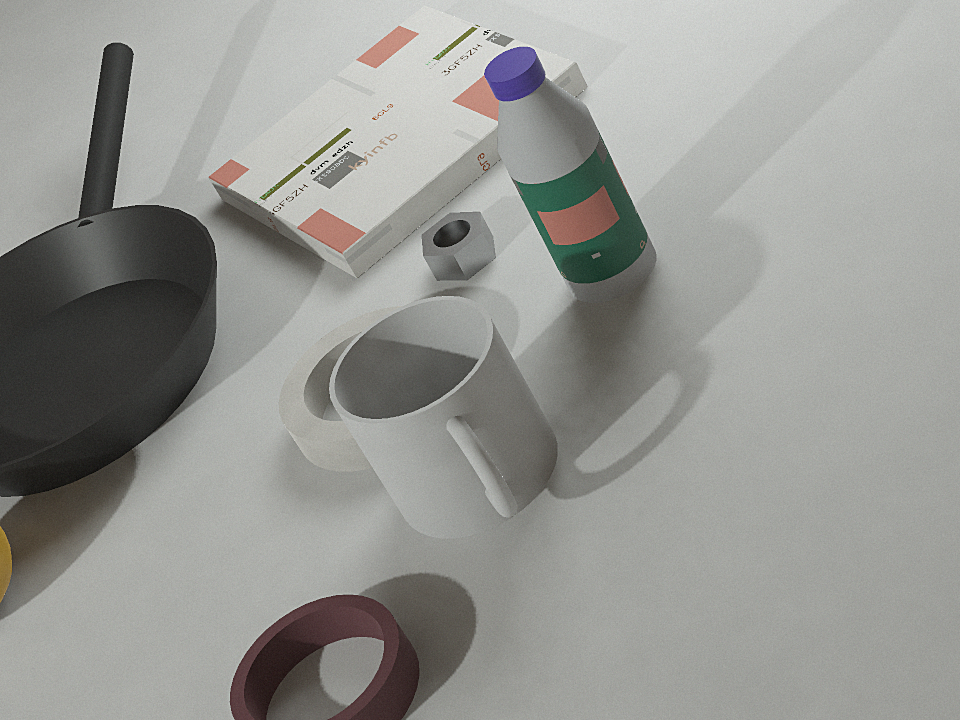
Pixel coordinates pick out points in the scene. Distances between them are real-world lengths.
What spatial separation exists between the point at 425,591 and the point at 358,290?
27.9 centimetres

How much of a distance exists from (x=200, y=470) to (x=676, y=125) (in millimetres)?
353

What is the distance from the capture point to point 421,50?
4.791ft

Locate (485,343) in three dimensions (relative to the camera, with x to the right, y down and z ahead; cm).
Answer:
(0.3, -0.9, 113.1)

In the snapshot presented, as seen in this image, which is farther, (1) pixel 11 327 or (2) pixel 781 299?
(1) pixel 11 327

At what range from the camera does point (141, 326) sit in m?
1.39

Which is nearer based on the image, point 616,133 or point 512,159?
point 512,159

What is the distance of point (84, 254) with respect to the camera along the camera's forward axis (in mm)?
1437

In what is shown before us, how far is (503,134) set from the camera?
1158mm

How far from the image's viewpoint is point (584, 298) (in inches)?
47.87

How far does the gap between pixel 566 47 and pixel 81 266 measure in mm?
353

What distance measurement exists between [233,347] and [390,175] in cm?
14.7

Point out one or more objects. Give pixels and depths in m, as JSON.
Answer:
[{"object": "bottle", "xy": [568, 181], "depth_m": 1.159}, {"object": "box", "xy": [381, 141], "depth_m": 1.395}]

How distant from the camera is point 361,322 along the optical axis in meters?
1.25

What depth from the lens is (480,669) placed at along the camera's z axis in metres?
1.04

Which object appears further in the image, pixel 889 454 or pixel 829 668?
pixel 889 454

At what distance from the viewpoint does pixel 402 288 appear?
1303 millimetres

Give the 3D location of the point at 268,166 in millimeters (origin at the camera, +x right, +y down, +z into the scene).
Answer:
(-140, -128, 1431)
